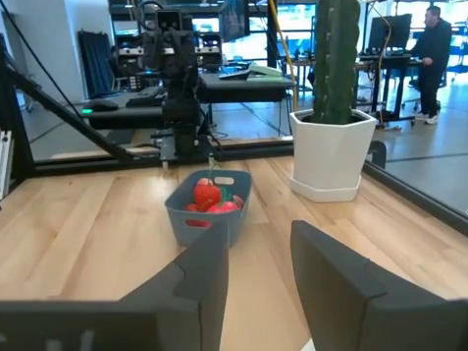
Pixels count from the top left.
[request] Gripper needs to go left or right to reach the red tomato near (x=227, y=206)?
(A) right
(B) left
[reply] B
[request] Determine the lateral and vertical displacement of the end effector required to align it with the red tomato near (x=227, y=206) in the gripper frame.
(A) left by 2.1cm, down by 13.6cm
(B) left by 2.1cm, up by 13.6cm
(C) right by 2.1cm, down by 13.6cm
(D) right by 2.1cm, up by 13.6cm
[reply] A
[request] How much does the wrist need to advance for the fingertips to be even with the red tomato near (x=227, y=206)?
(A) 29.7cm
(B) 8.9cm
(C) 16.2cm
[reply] A
